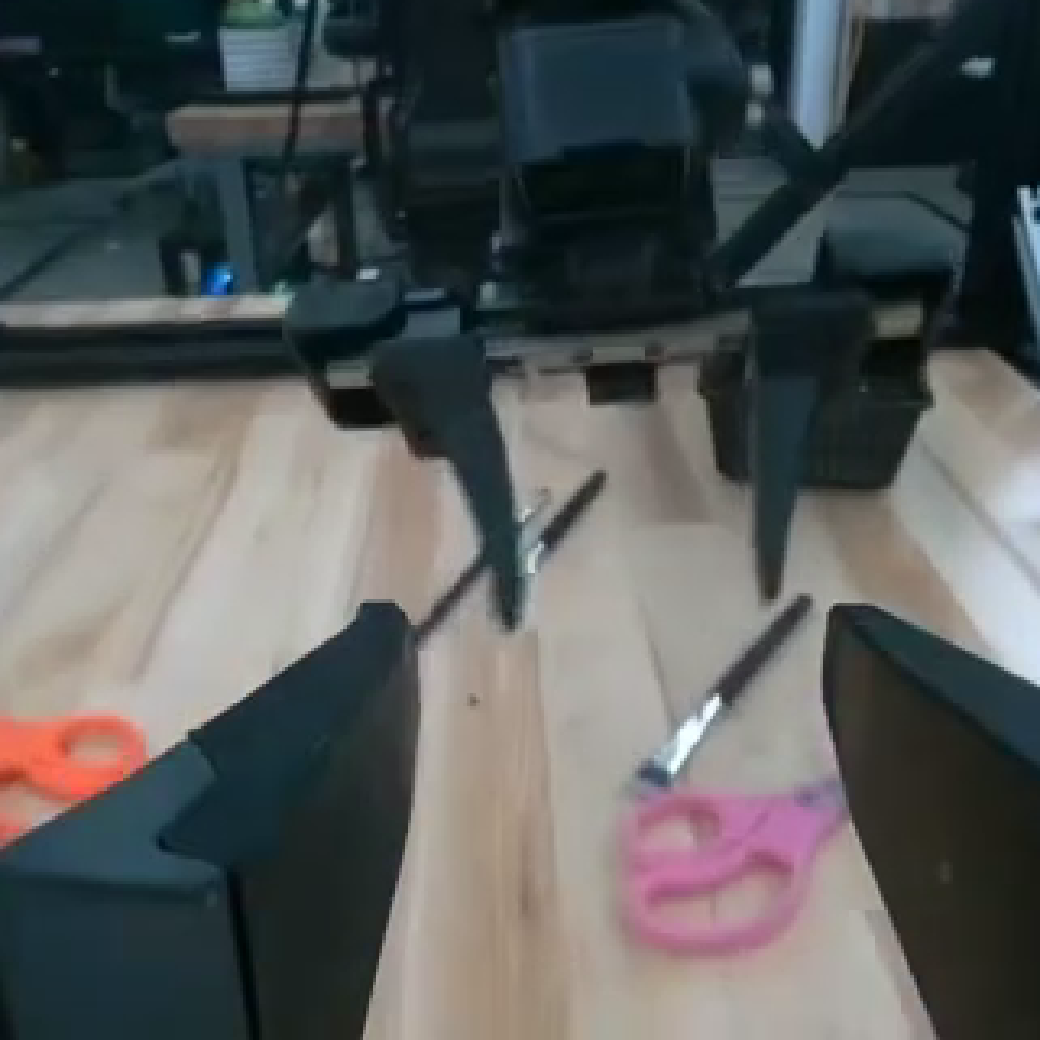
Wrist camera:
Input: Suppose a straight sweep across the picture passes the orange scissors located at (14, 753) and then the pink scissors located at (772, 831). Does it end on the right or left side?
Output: right
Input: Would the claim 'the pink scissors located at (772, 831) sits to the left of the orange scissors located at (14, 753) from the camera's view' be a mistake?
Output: yes
